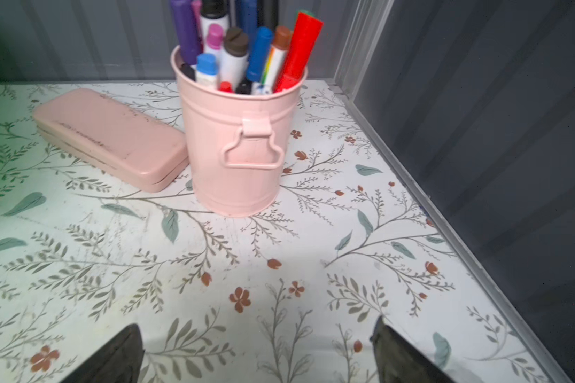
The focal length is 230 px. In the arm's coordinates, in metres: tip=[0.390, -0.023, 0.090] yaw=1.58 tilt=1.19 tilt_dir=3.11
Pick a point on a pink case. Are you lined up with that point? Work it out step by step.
Pink case: at (110, 140)
Where the gripper would land if it went straight down: (249, 372)
Offset right in the image ≈ -0.144 m
Offset up in the image ≈ 0.168 m
Image right, in the arm's axes = (cos(yaw), sin(yaw)) = (cos(1.58), sin(1.58)) = (-0.009, 1.000)
Image up, in the arm's axes = (-sin(yaw), cos(yaw)) = (-1.000, -0.009)
Move = offset right · image right + offset up · image up = -0.144 · (-0.009, 1.000) + 0.168 · (-1.000, -0.009) = (-0.167, -0.146) m
New position = tip + move = (0.390, -0.023) + (-0.167, -0.146) = (0.223, -0.169) m
Distance to move = √((-0.167)² + (-0.146)²) = 0.222 m
Lined up (within 0.02 m)? 0.222 ≥ 0.02, so no
